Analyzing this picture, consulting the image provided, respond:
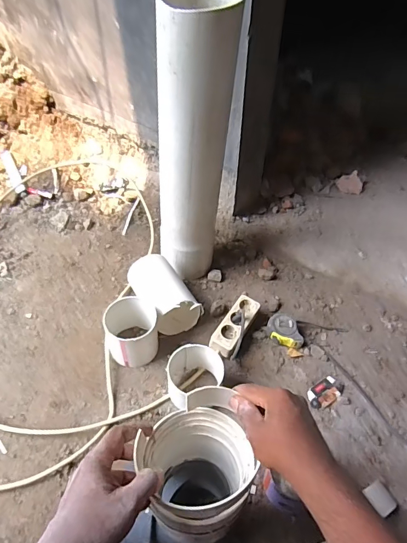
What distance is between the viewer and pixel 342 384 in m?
0.88

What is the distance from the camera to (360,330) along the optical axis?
3.296 feet

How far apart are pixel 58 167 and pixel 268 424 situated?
1.30m

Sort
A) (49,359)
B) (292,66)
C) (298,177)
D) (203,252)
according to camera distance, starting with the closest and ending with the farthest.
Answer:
(49,359) → (203,252) → (298,177) → (292,66)

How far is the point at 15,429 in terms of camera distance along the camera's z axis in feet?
2.64

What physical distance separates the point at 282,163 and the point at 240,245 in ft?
1.11

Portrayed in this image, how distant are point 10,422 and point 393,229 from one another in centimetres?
112.6

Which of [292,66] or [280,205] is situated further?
[292,66]

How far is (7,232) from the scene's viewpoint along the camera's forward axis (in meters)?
1.24

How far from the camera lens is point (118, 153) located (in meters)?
1.42

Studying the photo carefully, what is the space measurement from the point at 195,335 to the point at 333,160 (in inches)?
32.61

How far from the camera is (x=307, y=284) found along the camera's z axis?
3.617 ft

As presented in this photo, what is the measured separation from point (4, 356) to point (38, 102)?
0.96m

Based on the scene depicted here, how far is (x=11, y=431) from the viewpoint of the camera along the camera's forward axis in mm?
801

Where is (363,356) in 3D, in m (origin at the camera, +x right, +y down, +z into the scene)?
(0.384, 0.204, 0.947)

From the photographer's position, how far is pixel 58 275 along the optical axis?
1.12 metres

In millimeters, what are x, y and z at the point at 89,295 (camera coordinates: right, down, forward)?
(-304, 65, 1071)

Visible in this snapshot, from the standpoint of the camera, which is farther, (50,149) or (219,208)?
(50,149)

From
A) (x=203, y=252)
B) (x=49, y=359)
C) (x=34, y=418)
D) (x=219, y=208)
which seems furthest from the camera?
(x=219, y=208)

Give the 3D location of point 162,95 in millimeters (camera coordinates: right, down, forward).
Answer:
(-74, -318, 748)

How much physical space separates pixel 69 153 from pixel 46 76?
10.13 inches

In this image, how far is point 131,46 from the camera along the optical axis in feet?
3.65

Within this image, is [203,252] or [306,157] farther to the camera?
[306,157]
